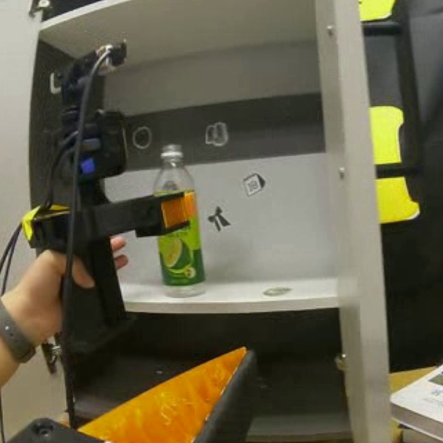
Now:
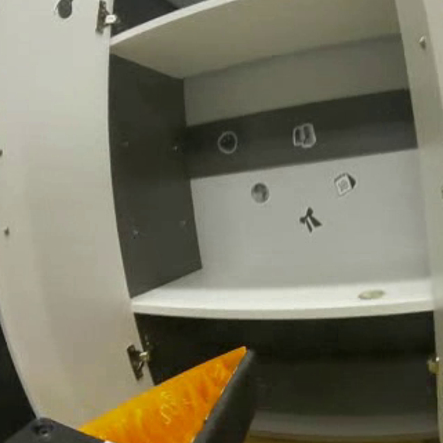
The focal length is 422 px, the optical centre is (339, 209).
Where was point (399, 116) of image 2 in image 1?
[310, 119]
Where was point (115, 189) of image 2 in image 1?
[30, 179]
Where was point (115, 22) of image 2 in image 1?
[47, 7]
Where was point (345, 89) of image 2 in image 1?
[261, 89]
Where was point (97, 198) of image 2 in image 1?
[13, 186]
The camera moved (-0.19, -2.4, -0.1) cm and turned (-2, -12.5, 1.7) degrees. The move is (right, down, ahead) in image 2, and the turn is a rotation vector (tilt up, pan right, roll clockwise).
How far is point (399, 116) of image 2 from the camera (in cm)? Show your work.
Same point in image 1: (310, 119)
Lens distortion: too large to triangulate
Estimated depth ≈ 69.6 cm
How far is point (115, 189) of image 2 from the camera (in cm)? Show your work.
Same point in image 1: (30, 179)
Lens distortion: too large to triangulate
Estimated depth ≈ 57.5 cm
